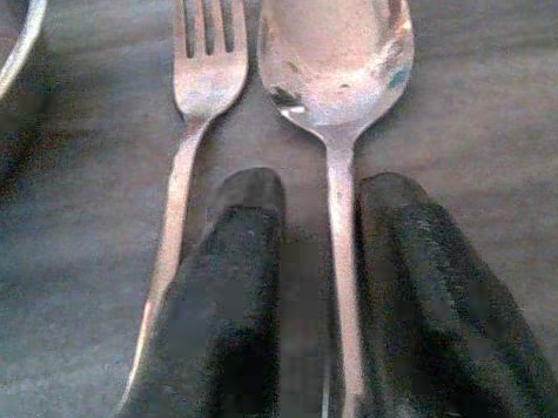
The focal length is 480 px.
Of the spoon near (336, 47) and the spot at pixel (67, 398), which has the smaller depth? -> The spot at pixel (67, 398).
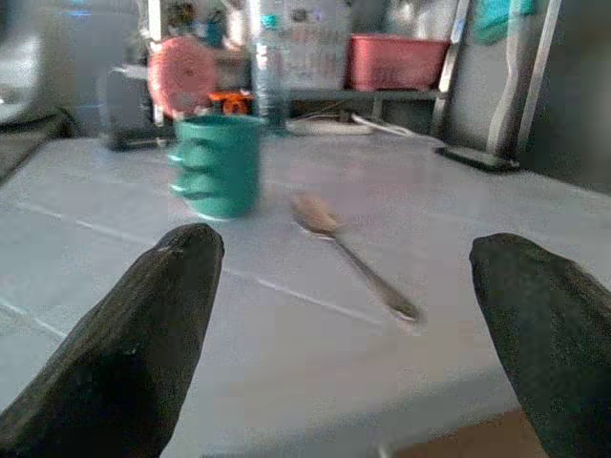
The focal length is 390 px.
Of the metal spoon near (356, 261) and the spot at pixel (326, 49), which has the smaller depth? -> The metal spoon near (356, 261).
